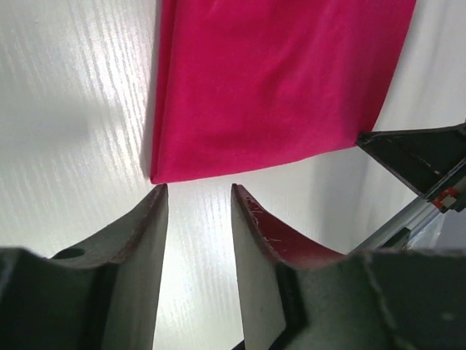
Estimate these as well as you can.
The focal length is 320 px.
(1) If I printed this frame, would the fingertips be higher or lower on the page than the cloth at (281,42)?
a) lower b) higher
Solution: a)
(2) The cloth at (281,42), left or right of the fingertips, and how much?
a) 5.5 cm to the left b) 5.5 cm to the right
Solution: b)
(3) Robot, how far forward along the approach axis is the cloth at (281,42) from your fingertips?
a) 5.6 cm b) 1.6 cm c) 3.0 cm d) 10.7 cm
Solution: d)
